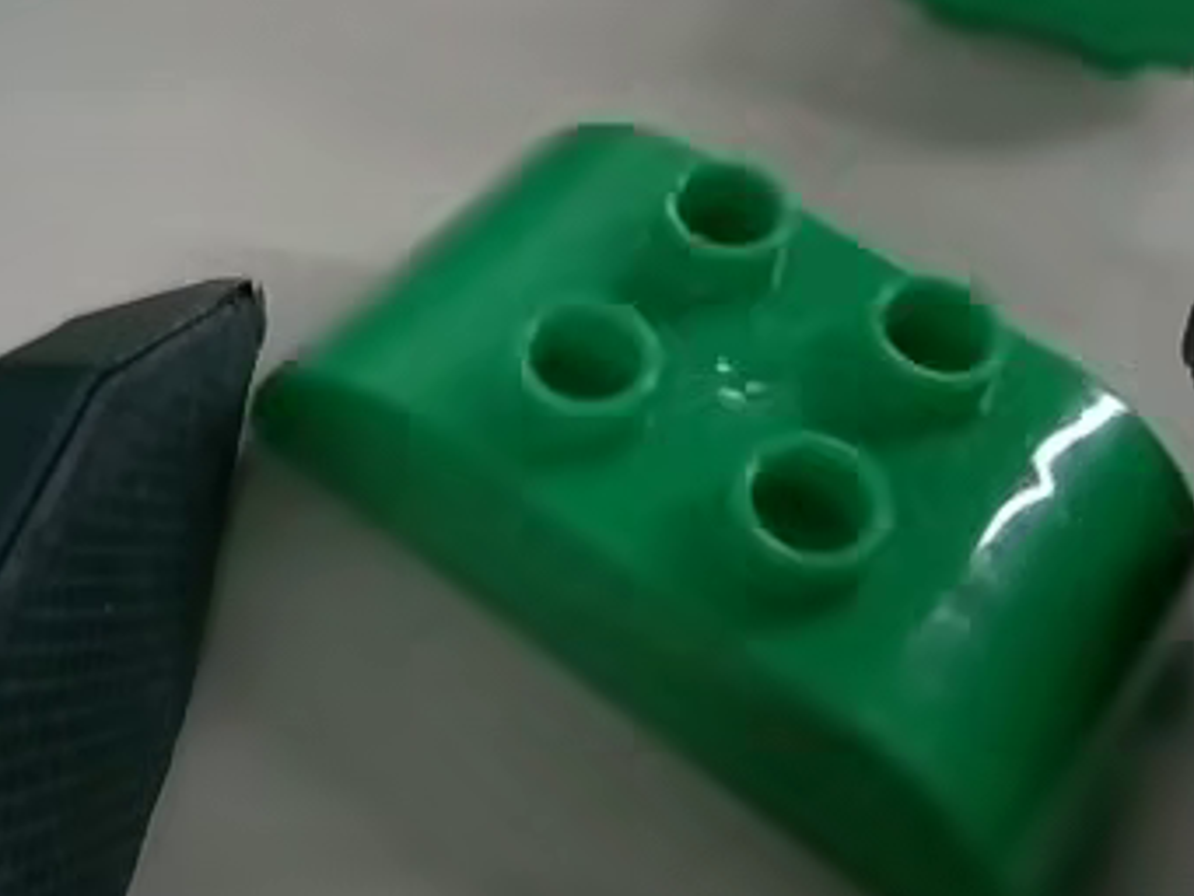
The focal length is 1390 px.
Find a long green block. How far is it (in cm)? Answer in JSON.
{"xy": [740, 463], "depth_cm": 8.9}
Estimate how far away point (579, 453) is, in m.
0.089
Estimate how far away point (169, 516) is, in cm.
8.4
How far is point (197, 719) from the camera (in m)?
0.092
